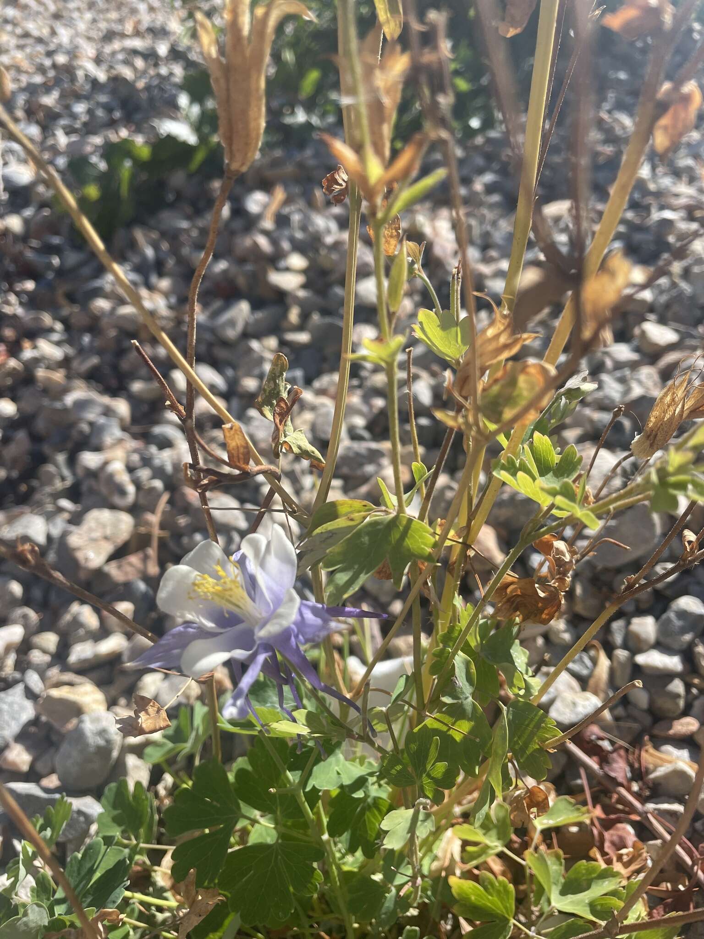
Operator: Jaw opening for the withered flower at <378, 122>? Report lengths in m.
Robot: about 0.02 m
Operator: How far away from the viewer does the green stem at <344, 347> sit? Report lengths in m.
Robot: about 0.32 m
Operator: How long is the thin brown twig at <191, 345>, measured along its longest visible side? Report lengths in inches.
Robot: about 4 in
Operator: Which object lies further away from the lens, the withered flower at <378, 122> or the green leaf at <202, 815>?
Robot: the green leaf
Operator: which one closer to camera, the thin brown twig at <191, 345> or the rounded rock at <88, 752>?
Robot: the thin brown twig
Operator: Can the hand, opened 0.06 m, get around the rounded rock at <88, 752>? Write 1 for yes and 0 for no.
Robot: 1
